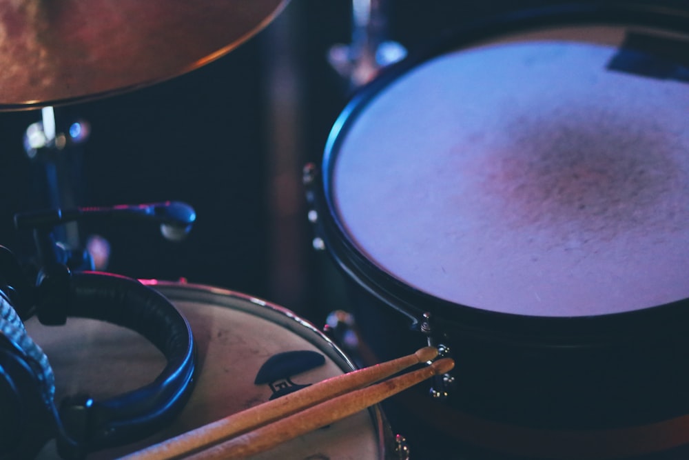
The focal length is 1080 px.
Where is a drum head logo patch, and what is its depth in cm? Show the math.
Pixel: (287, 370)
Edges: (255, 384), (320, 354)
Size in the image = √((320 - 255)² + (384 - 354)²) = 72 px
True size ≈ 4.8 cm
Distance from the camera = focal length × true size / size in the image = 1080 × 4.8 / 72 = 72.0 cm
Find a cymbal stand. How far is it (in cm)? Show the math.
Pixel: (58, 165)
Edges: (49, 106), (72, 247)
Size in the image = √((72 - 49)² + (247 - 106)²) = 143 px
True size ≈ 13.5 cm
Distance from the camera = focal length × true size / size in the image = 1080 × 13.5 / 143 = 102.0 cm
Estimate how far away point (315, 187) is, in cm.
81.7
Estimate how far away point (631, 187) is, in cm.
79.9
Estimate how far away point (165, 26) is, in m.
0.81
